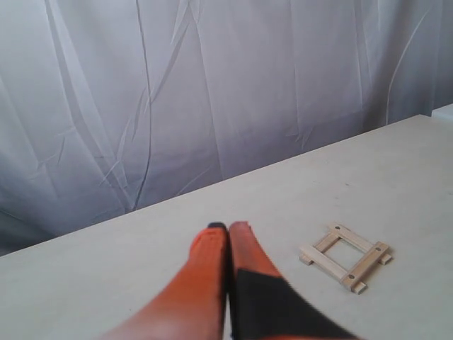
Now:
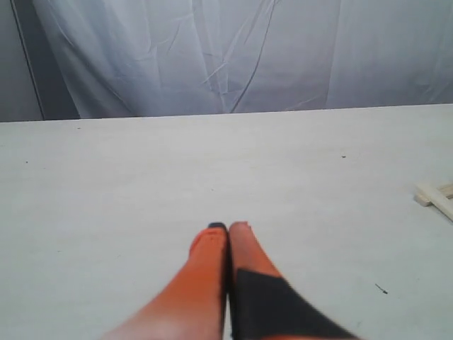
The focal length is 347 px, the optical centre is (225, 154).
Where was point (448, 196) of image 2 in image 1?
[322, 251]
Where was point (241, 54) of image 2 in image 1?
[132, 149]
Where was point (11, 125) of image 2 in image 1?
out of view
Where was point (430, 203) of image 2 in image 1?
[312, 261]
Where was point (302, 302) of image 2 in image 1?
on the gripper
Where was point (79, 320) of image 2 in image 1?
out of view
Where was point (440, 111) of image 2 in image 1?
[309, 160]
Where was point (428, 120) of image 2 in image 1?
[301, 171]
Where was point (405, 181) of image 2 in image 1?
[291, 243]
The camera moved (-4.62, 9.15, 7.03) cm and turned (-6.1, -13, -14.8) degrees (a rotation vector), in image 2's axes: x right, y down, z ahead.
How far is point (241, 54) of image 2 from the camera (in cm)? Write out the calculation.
Match in image 1: (132, 149)
Lens distortion: small
With the camera's turn undone = (132, 149) rotated by (6.1, 13, 14.8) degrees = (221, 100)
Shift in y = 100 − 54 = 46 px
Pixels from centre = 100 − 154 = -54 px
Depth = (focal length × move down − pixels from centre × move ahead) ÷ shift = (347 × 9.15 − (-54) × 7.03) ÷ 46 = (3175.05 − (-379.62)) ÷ 46 = 3554.67 ÷ 46 = 77.3 cm
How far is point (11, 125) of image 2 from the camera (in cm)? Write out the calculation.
Match in image 1: out of view, so can't triangulate
Depth ≈ 64.4 cm
